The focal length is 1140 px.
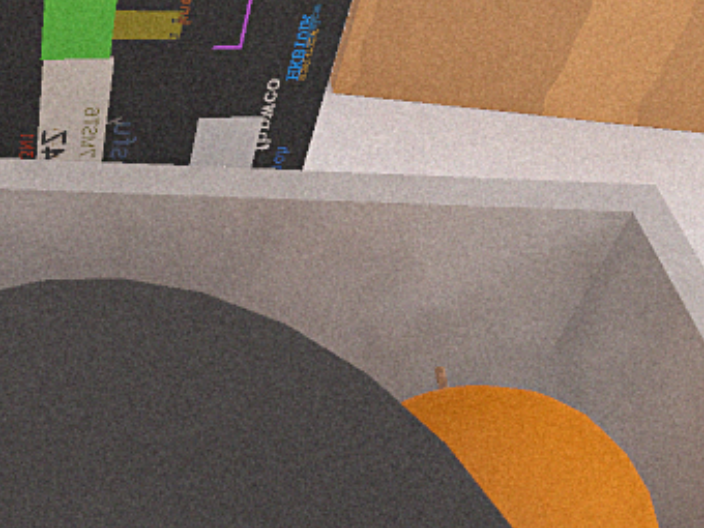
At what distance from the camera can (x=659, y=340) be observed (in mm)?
330

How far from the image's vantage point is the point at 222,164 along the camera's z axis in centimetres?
40.3

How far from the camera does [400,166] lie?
1.76 m

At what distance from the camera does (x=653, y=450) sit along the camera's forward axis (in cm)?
33.0

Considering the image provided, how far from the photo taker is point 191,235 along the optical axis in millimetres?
313
